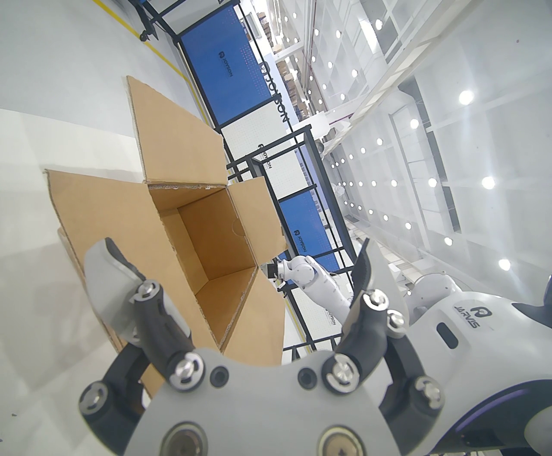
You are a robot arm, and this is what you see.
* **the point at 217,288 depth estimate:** 0.5 m
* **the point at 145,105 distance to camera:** 0.2 m
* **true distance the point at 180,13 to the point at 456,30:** 4.3 m
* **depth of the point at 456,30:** 2.9 m
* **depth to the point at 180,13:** 2.4 m
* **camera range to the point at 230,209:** 0.5 m
